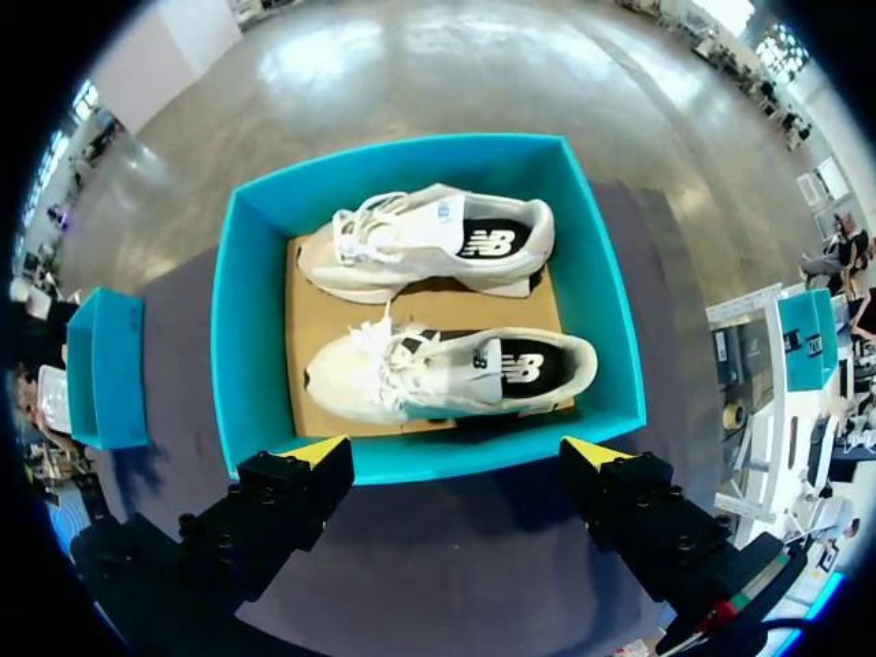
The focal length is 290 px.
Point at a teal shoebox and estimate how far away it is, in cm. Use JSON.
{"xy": [288, 204], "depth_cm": 27.2}
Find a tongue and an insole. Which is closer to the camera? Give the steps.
Tongue: pixel (470, 375), depth: about 22.2 cm
Insole: pixel (490, 238), depth: about 30.5 cm
Compare the depths: 22.2 < 30.5
Answer: tongue
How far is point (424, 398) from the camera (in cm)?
23.0
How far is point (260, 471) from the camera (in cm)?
6.3
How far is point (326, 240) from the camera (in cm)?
27.9
